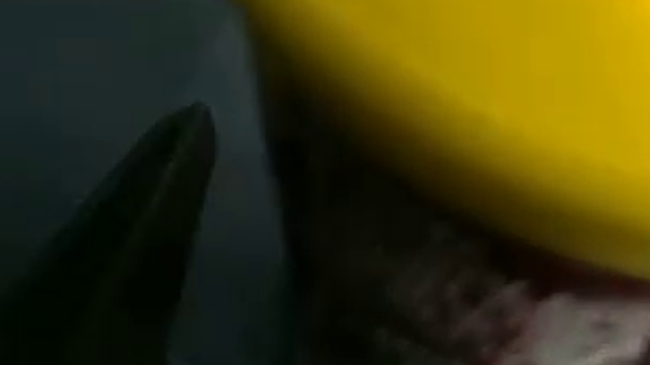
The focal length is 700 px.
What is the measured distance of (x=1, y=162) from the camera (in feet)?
0.87

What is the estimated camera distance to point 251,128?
271 millimetres

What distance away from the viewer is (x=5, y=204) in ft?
0.85

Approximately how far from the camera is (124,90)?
0.28 meters

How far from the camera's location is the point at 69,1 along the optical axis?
11.85 inches

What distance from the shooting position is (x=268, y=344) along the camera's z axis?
0.23 m

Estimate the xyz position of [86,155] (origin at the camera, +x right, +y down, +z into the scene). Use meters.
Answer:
(-0.085, -0.010, 0.267)

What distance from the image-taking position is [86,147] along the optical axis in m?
0.27

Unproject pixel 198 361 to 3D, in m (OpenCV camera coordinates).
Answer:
(-0.039, 0.057, 0.232)

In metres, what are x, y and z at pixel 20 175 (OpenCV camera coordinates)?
(-0.105, -0.003, 0.264)

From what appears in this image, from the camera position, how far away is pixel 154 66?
11.21 inches

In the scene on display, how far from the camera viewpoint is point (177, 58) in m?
0.29
